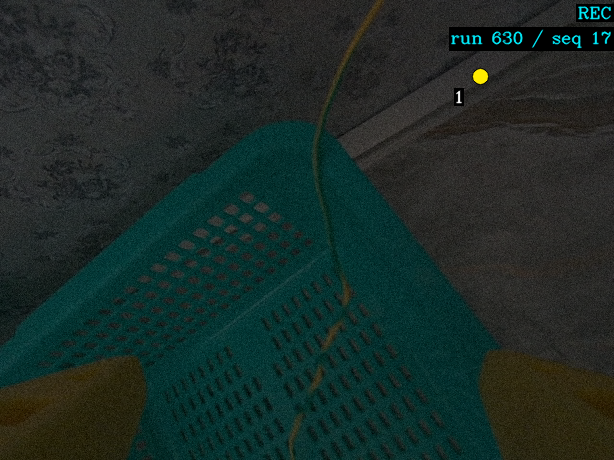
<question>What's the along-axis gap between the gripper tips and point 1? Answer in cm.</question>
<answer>The approach depth from the fingertips to point 1 is about 20.1 centimetres.</answer>
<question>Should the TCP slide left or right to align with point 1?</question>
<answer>To bring the tool in line with point 1, nudge it right.</answer>
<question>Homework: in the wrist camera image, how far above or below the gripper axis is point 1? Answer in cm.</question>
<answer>The gripper-frame vertical offset from the gripper line to point 1 comes out to 5.9 centimetres up.</answer>
